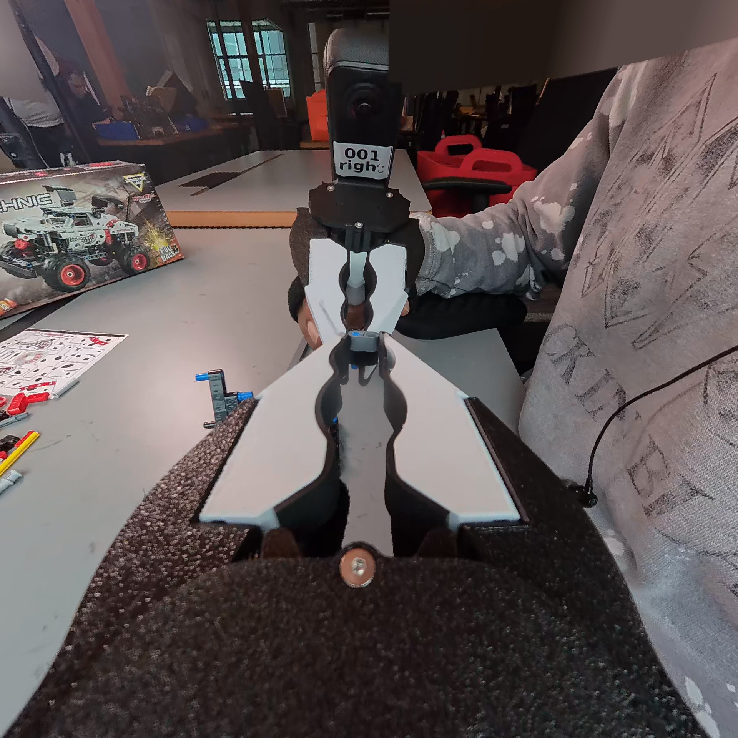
(1) What is the distance between the camera and the spot at (334, 125)? Round it. Reply in plain English.
Solution: I'd estimate 19 centimetres.
(2) Estimate the distance from the camera to the spot at (205, 33). Round it. Reply in plain English.
Solution: Somewhere near 379 centimetres.
(3) is the spot at (323, 466) behind the spot at (656, 553) depth-wise
Solution: no
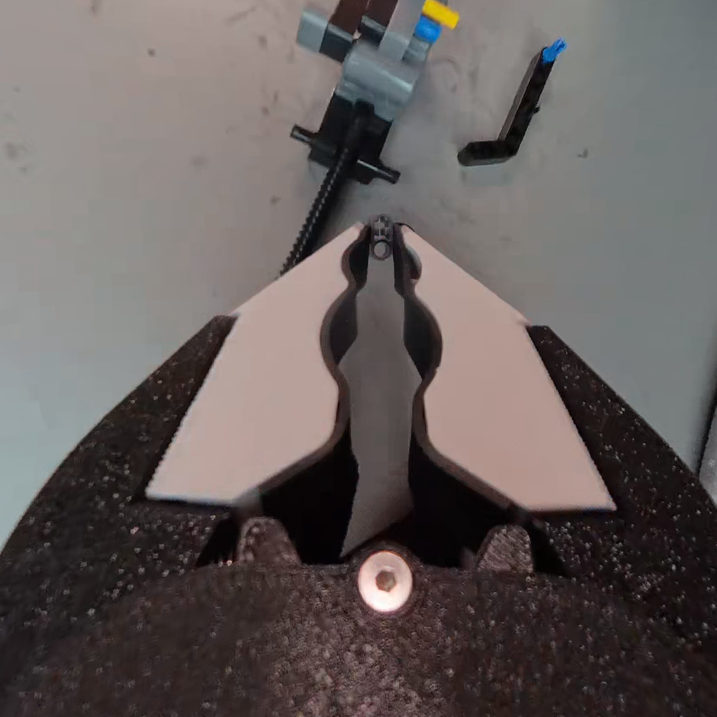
(4) What is the distance between the camera and the spot at (331, 201)? Round it. Reply in plain English.
Solution: I'd estimate 15 centimetres.
(5) Estimate the distance from the camera to the spot at (172, 464). Round it. Reply in plain English.
Solution: Somewhere near 7 centimetres.
(6) is the spot at (178, 557) behind the spot at (534, 296) depth-wise
Solution: no
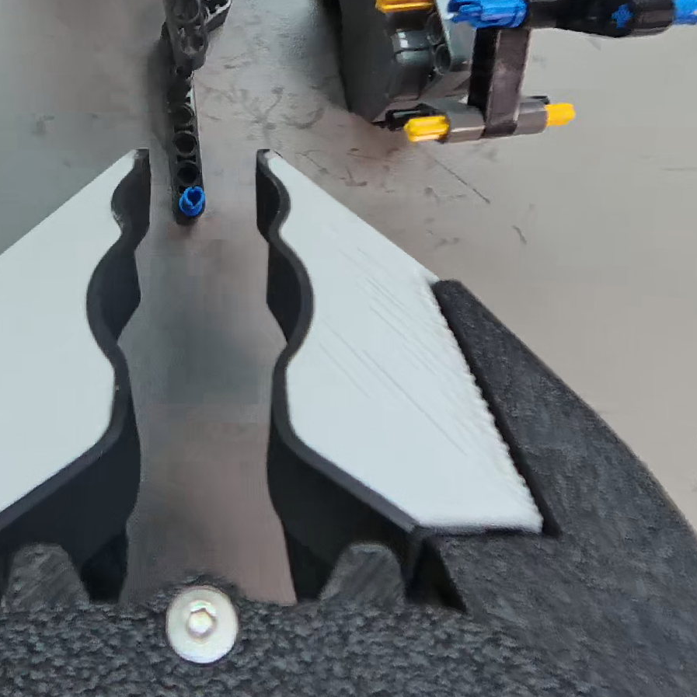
(7) What is the distance between the camera and the spot at (468, 531)? Round it. Reply in plain English.
Solution: I'd estimate 7 centimetres.
(8) Estimate the distance from the camera to the spot at (354, 251). Round it. Reply in plain English.
Solution: Somewhere near 10 centimetres.
(9) is the spot at (517, 20) behind the spot at (232, 74) depth-wise
Solution: no
